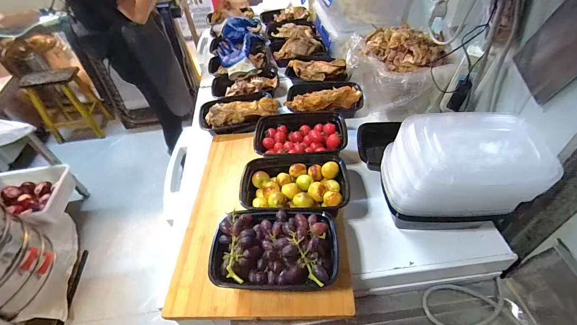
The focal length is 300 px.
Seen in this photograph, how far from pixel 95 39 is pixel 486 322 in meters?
1.618

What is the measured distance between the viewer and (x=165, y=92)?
1534 millimetres

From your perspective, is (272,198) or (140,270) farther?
(140,270)

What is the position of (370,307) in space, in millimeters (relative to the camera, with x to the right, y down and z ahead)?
(161, 285, 580)

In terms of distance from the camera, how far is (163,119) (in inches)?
67.18

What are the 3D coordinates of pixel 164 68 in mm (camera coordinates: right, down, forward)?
(-615, -470, 1472)

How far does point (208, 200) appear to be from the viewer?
65.9 cm

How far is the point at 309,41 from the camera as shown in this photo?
1067mm

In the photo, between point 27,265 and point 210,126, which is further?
point 27,265

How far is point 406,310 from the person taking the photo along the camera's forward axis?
576 millimetres

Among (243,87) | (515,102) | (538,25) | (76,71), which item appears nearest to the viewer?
(538,25)

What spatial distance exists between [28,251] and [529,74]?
178.1 cm

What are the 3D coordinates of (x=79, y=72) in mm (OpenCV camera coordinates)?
(-1570, -675, 2223)

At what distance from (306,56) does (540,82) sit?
720 millimetres

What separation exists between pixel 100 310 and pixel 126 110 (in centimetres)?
150.6

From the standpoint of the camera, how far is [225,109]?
80.9 centimetres

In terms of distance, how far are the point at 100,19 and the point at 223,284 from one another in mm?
1256

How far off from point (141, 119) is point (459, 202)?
8.363ft

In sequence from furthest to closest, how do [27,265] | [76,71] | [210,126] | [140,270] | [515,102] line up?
[76,71], [140,270], [27,265], [210,126], [515,102]

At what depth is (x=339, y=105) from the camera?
2.736ft

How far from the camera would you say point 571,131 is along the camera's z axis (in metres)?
0.453

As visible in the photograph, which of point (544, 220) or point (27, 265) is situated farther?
point (27, 265)

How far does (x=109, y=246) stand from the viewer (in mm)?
1706
